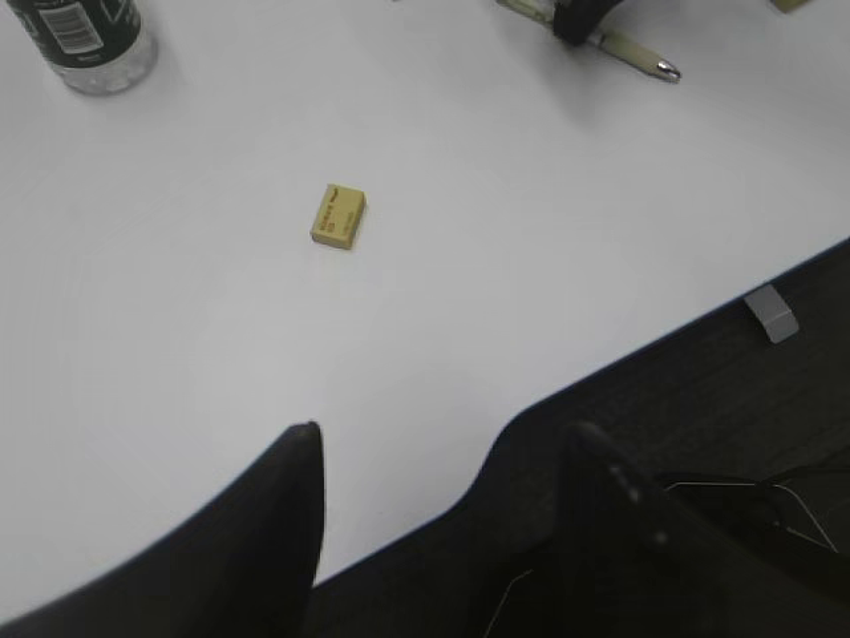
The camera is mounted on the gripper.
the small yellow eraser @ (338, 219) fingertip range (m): 0.246
